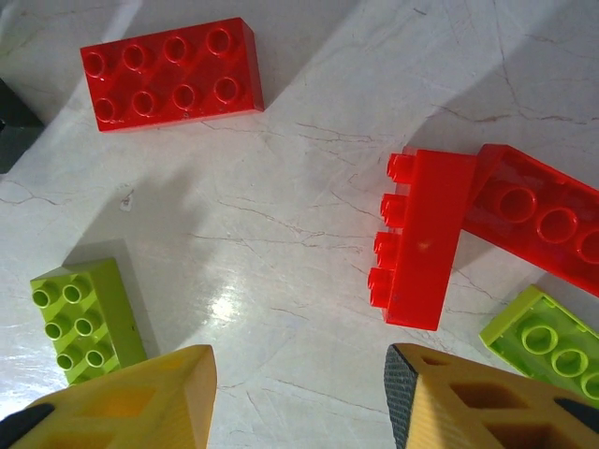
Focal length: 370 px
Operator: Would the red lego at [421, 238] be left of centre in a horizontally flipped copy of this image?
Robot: yes
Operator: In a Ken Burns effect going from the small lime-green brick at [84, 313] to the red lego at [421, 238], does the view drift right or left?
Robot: right
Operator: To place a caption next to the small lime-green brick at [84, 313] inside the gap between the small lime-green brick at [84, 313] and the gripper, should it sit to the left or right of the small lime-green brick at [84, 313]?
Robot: right
